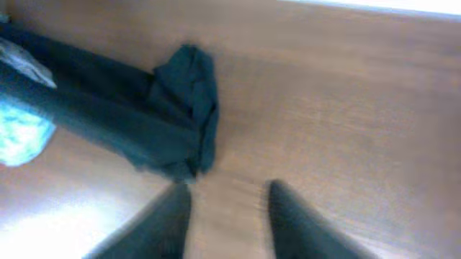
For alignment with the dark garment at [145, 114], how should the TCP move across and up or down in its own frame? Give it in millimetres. Left: 153 mm / down: 80 mm
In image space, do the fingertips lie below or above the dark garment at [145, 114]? Below
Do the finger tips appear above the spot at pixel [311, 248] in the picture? Yes
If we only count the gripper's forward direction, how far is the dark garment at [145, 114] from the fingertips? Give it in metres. 0.323 m
